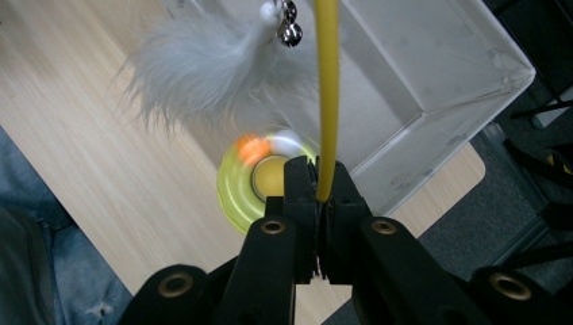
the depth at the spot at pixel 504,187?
48.6 inches

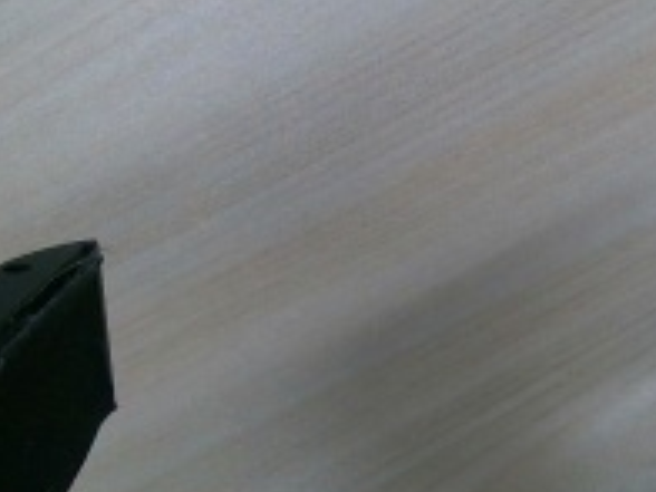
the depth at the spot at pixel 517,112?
5.5 inches

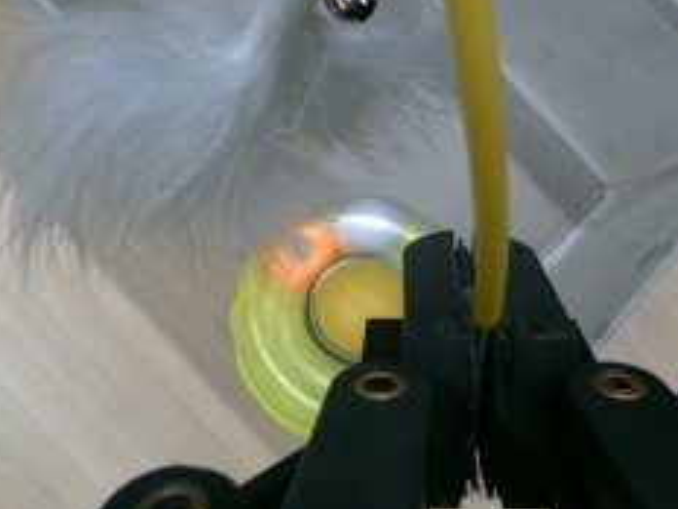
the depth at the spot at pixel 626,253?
14.8 inches

